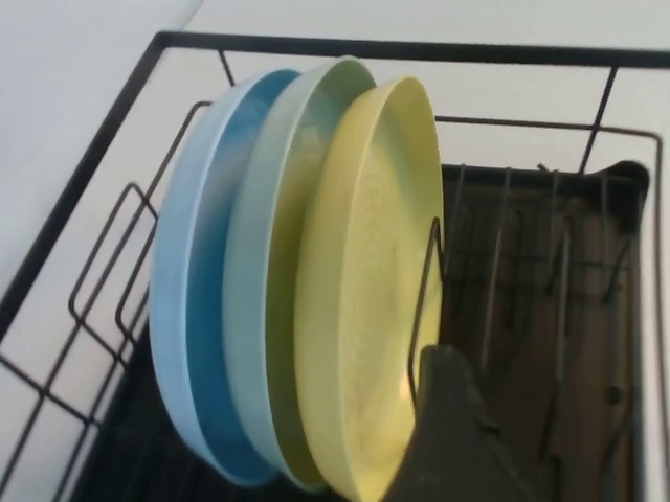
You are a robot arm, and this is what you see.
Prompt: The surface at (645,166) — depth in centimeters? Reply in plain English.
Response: Roughly 38.4 centimeters.

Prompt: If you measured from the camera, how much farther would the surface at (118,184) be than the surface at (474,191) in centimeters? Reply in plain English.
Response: Just about 8.8 centimeters.

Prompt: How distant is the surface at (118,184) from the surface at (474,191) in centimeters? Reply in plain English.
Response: Roughly 27.6 centimeters.

